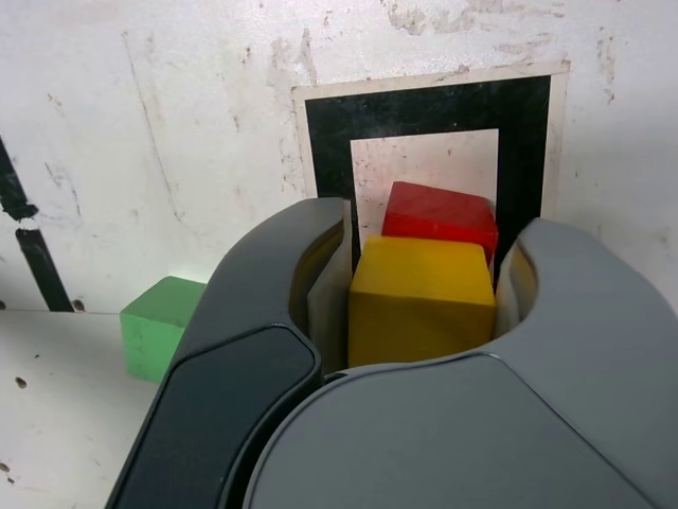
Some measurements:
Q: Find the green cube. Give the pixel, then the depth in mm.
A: (156, 323), 196 millimeters
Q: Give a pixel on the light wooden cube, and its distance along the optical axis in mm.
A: I can't tell, because I don't see any light wooden cube.
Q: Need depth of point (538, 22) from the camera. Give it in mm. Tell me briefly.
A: It's about 147 millimeters away.
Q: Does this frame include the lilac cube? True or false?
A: false
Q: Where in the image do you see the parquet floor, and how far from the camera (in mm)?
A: I can't tell, because I don't see any parquet floor.
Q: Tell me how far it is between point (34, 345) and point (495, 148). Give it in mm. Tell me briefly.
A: I'd say 317 millimeters.
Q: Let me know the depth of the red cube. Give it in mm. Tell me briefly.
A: I'd estimate 150 millimeters.
